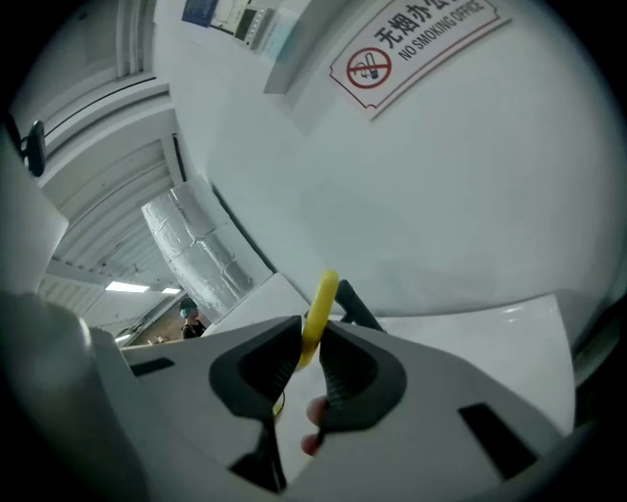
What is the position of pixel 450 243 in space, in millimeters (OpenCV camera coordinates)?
(209, -6, 179)

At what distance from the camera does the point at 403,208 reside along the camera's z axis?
206 millimetres

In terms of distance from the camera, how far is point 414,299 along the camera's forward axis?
274 millimetres

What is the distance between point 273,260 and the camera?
65.1cm

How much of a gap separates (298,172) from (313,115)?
0.12m

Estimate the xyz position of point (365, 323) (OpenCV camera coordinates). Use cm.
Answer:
(10.5, 15.1, 26.9)

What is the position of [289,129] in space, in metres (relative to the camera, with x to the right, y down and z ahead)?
(-0.050, -0.240, 0.252)

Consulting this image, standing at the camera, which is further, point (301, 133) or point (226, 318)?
point (226, 318)

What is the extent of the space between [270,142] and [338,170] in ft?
0.62

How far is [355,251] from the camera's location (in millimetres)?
319

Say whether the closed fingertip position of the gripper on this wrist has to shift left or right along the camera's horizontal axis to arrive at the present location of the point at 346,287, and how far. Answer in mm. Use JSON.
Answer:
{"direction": "right", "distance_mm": 66}

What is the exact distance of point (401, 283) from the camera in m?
0.28

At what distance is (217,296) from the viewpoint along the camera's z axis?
21.81 inches

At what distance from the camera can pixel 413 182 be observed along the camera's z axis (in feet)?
0.58

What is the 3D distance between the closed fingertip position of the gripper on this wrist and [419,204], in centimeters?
21.5

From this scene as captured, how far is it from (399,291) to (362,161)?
0.892ft

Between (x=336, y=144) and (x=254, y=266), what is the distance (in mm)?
611

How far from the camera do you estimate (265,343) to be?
64mm

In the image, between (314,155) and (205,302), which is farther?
(205,302)

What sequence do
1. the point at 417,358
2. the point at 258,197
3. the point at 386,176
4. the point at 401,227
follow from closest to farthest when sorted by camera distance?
the point at 417,358, the point at 386,176, the point at 401,227, the point at 258,197

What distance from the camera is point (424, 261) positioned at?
0.22m

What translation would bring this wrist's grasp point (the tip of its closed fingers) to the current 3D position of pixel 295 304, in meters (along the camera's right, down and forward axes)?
(-0.075, 0.199, 0.523)

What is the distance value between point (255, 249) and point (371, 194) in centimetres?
65.5

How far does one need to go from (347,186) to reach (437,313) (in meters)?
0.32

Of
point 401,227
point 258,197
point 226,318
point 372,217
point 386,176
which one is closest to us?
point 386,176

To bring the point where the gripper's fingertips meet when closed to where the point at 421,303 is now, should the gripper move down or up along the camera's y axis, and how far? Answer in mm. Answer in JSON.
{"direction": "down", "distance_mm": 67}

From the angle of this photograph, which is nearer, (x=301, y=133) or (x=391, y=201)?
(x=391, y=201)
